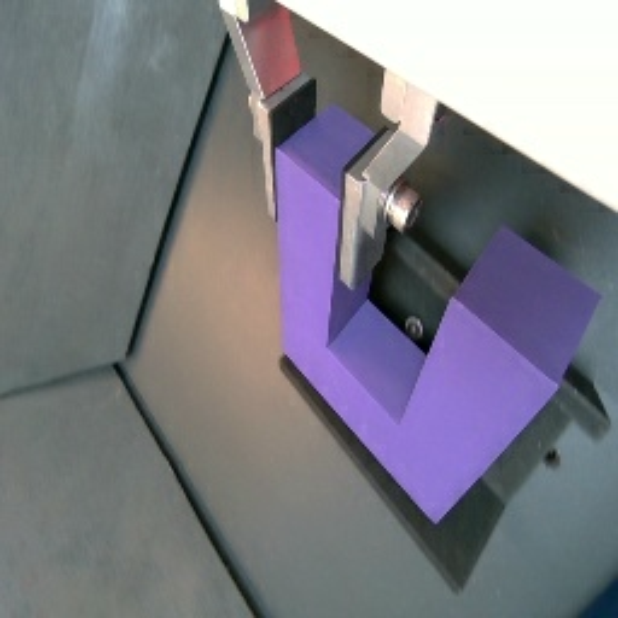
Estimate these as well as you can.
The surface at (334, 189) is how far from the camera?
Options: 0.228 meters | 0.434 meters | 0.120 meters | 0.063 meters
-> 0.120 meters
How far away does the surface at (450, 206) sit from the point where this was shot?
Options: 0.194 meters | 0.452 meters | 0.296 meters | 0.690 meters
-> 0.194 meters
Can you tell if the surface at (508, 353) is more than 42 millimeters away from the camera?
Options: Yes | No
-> Yes
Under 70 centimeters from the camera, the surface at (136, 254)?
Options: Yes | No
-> Yes
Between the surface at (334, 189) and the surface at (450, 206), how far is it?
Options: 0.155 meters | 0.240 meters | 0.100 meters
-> 0.100 meters
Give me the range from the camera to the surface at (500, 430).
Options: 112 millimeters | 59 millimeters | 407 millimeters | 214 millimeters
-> 112 millimeters
